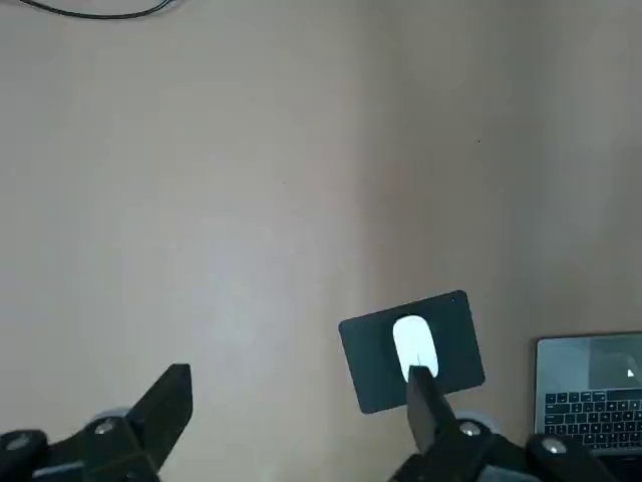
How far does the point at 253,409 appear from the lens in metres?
0.630

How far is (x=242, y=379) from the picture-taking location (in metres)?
0.624

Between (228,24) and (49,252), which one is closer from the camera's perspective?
(228,24)

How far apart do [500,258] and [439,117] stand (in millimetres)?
234

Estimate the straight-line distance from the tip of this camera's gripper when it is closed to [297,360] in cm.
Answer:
48.4

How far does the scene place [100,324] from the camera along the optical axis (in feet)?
2.005

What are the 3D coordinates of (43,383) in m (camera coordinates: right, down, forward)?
(-0.450, 0.220, 0.622)

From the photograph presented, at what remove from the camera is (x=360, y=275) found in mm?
604

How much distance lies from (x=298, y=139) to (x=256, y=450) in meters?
0.505

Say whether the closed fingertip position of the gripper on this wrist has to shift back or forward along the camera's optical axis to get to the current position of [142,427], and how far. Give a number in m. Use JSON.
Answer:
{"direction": "back", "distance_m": 0.050}

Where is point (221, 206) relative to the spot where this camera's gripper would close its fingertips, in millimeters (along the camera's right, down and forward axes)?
(-146, -111, 434)

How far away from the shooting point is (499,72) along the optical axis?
566mm

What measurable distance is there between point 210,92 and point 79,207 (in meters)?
0.264

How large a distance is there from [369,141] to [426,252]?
190 mm

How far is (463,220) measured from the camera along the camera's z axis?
59.4 cm

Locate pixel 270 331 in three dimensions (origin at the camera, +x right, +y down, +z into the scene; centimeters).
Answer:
(-8.3, 13.5, 61.4)

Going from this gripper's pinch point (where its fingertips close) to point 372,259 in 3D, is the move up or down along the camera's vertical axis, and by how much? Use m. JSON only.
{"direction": "up", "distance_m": 0.031}

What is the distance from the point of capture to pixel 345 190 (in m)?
0.587

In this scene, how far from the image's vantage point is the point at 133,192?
58.6 cm

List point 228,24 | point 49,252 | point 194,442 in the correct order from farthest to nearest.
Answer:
point 194,442
point 49,252
point 228,24

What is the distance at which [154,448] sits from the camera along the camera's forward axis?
4.44 inches

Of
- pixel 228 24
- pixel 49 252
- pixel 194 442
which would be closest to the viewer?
pixel 228 24

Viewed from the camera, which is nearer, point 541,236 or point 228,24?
point 228,24

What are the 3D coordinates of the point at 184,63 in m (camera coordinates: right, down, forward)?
(-0.202, -0.266, 0.563)

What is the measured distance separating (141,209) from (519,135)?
57.9 cm

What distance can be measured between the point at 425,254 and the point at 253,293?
0.898 feet

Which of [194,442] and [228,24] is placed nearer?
[228,24]
